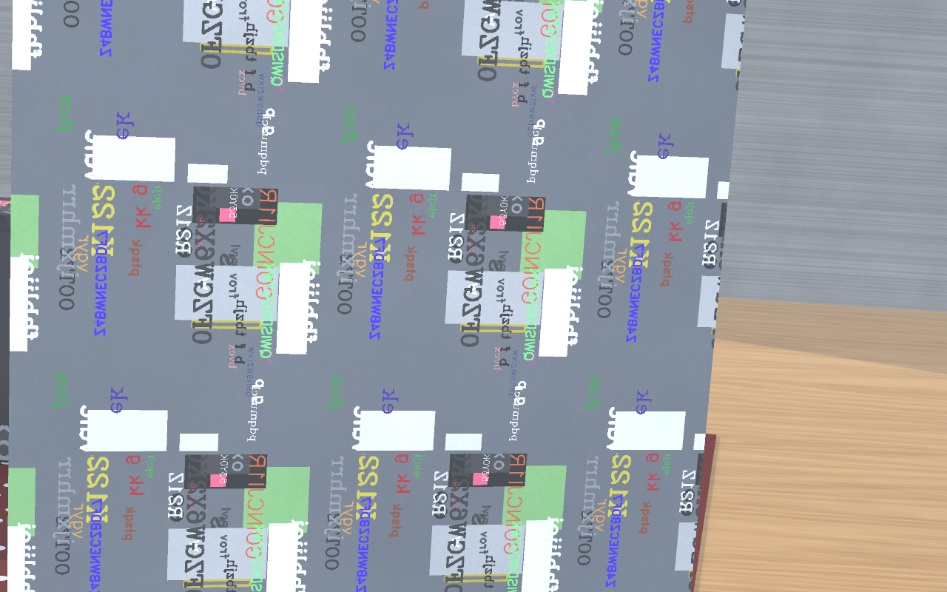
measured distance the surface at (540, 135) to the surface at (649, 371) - 6.1 cm
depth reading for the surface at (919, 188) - 110.2 cm
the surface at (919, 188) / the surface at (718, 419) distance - 42.0 cm
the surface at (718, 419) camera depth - 74.2 cm
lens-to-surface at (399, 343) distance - 38.5 cm
